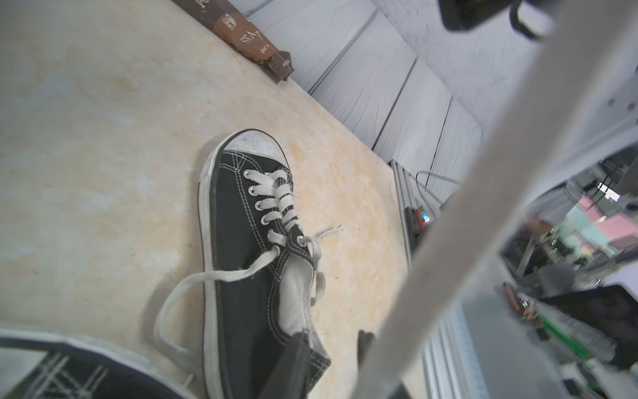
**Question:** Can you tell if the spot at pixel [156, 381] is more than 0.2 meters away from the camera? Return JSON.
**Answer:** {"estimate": false}

